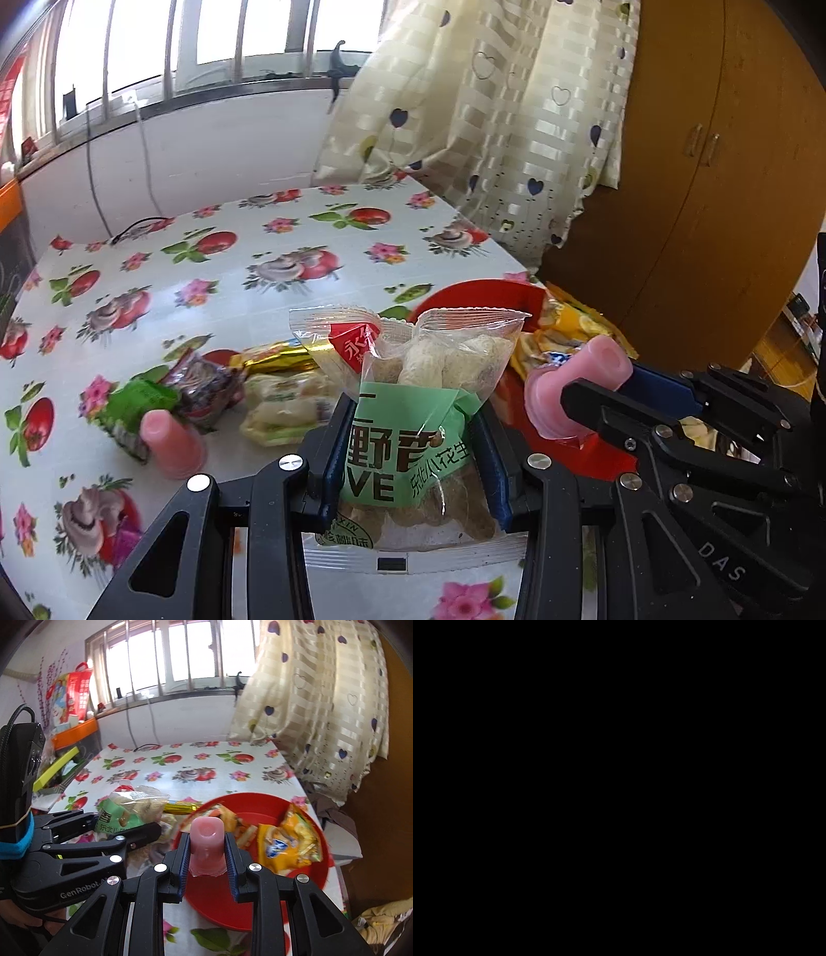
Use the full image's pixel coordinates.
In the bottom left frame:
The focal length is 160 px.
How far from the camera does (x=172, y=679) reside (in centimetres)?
59.0

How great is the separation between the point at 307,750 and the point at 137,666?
2.889ft

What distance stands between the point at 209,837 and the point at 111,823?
0.090m

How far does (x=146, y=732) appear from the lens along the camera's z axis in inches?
27.25

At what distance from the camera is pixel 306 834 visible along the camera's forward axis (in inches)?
6.57

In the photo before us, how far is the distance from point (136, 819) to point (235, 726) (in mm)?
594

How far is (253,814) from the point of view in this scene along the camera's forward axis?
287 mm

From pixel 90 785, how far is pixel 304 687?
78.4 centimetres

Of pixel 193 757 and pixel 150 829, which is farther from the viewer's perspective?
pixel 193 757

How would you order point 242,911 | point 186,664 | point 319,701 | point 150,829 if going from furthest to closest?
point 186,664
point 319,701
point 242,911
point 150,829

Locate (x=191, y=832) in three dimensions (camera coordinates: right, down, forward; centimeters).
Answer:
(-1.0, 2.5, 10.9)

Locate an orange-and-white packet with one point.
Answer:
(227,819)

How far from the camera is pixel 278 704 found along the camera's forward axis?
0.531m

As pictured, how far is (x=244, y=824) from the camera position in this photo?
8.99 inches

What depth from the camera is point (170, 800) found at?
0.350 metres

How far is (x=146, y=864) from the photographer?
22.9cm

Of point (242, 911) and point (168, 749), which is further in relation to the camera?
point (168, 749)

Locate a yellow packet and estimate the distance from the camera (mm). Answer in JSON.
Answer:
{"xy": [289, 842], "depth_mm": 185}

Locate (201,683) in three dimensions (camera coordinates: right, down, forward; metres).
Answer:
(-0.022, -0.501, 0.580)
